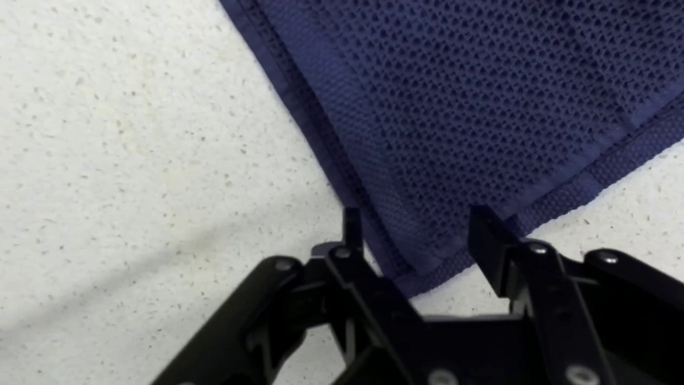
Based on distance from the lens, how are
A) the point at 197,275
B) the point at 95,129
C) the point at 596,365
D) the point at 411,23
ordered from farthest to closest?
1. the point at 197,275
2. the point at 95,129
3. the point at 411,23
4. the point at 596,365

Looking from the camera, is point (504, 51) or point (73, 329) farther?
point (73, 329)

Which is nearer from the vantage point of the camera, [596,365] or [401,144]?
[596,365]

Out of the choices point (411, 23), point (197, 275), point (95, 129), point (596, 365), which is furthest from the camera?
point (197, 275)

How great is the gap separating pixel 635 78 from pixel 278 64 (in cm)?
17.4

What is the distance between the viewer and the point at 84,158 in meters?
0.202

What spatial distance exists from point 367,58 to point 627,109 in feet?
0.430

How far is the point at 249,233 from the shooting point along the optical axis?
215 mm

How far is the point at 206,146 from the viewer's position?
202 mm

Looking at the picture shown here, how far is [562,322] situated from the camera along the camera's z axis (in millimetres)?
83

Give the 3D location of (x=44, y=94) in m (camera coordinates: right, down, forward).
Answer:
(-0.149, -0.046, 0.193)

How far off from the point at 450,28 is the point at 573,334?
5.71 inches

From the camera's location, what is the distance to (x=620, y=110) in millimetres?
193

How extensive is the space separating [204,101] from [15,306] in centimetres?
16.5

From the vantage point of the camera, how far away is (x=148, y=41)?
0.616ft

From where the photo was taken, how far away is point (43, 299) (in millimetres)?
223

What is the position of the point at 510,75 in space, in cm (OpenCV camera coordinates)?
(7.9, -5.4, 18.7)

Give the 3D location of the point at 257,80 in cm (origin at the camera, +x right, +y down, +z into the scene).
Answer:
(-4.4, -5.3, 19.4)

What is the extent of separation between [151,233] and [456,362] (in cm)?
19.0

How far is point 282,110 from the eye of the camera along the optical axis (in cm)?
19.8

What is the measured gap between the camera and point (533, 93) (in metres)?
0.190

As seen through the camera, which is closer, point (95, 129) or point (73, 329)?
point (95, 129)

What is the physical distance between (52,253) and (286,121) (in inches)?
5.90
